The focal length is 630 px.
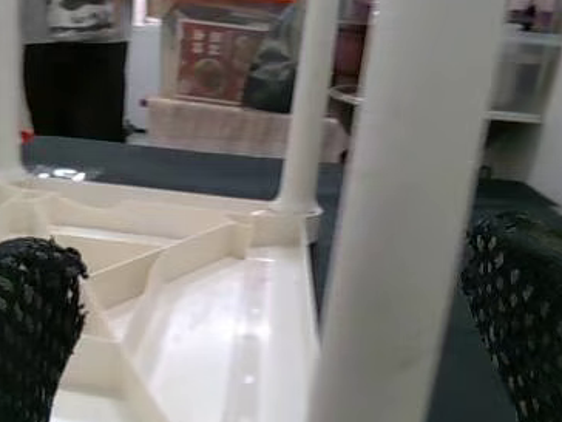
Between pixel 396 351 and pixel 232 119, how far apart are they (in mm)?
1351

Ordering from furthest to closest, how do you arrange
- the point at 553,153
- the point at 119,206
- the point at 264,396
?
the point at 553,153
the point at 119,206
the point at 264,396

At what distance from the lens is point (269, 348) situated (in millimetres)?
406

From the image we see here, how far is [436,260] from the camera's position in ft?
0.513

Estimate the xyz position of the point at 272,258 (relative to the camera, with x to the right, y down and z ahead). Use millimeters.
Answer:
(-9, 44, 573)

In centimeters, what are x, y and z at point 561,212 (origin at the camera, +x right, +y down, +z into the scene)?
(38.7, 0.3, 91.2)

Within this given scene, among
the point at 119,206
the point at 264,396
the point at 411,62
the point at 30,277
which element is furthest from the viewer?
the point at 119,206

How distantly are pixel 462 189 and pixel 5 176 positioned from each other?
0.591 meters

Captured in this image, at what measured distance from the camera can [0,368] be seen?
0.069m

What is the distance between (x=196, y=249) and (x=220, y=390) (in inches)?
7.67

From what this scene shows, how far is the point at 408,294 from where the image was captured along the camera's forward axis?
0.520 ft

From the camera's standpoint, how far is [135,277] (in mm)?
462

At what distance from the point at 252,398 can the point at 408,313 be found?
0.211 meters

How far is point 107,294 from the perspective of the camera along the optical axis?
0.434 m

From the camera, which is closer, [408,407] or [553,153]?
[408,407]

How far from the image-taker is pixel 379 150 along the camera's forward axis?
15.6 cm

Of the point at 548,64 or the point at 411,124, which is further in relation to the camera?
the point at 548,64

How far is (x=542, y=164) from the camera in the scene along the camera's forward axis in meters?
1.069

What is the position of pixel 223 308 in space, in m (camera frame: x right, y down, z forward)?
(-0.044, 0.073, 0.466)

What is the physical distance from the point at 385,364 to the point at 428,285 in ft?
0.077

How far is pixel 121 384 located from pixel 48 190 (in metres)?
0.366

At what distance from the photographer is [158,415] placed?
0.296 m

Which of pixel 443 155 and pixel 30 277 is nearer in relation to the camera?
pixel 30 277
